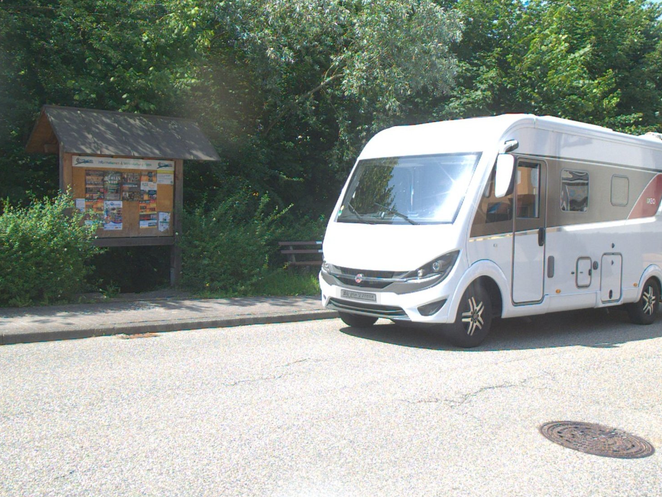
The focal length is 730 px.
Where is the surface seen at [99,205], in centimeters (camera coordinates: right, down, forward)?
(-352, -62, 1111)

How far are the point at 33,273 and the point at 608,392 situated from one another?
6807 mm

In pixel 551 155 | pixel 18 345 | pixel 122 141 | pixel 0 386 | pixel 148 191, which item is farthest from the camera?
pixel 148 191

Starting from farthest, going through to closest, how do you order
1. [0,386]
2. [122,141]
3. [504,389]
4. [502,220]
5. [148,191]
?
[148,191]
[122,141]
[502,220]
[504,389]
[0,386]

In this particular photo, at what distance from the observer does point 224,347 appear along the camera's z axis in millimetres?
7906

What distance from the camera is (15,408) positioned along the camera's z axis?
202 inches

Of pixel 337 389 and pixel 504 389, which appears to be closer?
pixel 337 389

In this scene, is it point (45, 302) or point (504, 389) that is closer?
point (504, 389)

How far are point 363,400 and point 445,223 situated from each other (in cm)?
339

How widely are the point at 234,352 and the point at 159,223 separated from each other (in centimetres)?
477

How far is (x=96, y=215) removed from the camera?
36.3 ft

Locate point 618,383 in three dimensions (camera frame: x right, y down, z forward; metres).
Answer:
(2.77, 1.24, 7.03)

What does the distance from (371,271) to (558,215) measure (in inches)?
98.6

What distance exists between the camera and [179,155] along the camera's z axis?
1118 centimetres

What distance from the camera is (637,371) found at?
768 cm

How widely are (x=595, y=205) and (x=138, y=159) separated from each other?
22.4 feet

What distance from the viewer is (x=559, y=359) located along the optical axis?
7.91 m

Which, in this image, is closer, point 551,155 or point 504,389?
point 504,389

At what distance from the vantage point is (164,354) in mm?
7395

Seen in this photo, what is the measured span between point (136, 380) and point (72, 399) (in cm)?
79

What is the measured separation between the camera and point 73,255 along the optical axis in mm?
9526

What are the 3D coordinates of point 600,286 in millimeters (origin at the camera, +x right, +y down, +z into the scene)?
(3740, 501, 10120)

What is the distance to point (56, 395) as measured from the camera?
557cm
